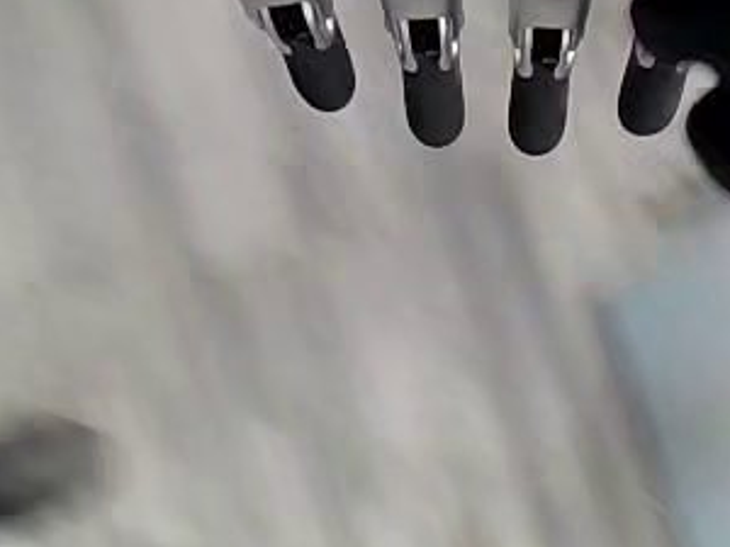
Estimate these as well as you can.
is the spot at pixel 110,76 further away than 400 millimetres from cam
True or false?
True.
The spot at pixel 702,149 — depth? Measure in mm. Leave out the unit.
95
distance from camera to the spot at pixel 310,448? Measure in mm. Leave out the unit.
644
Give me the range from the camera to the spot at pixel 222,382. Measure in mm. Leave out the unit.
632
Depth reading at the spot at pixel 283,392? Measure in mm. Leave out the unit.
646
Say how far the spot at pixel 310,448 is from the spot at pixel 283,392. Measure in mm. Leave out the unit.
51
